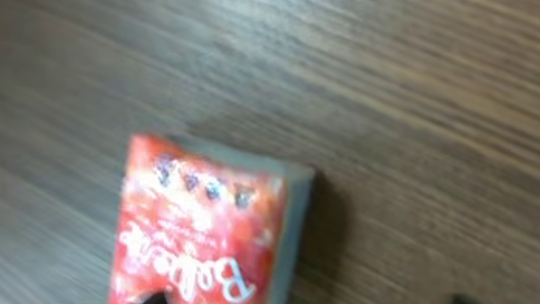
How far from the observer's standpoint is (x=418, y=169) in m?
0.141

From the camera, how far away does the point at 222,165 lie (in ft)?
0.418

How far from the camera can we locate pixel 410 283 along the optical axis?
0.474 feet

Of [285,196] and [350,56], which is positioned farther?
[350,56]

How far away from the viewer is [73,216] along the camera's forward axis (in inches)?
7.57

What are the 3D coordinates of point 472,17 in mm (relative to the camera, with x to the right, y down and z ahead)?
(56, -37, 132)

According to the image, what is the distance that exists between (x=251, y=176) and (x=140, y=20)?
3.21 inches

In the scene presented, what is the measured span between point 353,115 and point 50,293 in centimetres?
13.7

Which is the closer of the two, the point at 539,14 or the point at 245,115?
the point at 539,14

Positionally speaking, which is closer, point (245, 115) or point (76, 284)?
point (245, 115)

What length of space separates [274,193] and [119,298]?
56mm

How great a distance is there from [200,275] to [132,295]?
0.077ft

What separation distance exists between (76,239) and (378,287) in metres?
0.113

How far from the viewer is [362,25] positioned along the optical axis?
0.471ft

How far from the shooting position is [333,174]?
151mm

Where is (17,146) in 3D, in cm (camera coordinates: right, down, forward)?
(-9.6, -0.2, 20.0)

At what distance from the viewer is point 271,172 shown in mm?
126

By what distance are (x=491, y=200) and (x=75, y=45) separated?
0.150m

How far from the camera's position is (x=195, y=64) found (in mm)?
166

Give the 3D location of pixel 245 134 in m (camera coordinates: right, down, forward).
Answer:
(-0.007, -0.006, 0.161)

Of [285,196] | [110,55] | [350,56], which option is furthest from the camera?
[110,55]

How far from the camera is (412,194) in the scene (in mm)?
142

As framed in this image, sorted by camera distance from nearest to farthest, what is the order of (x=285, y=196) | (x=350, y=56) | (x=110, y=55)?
(x=285, y=196) → (x=350, y=56) → (x=110, y=55)
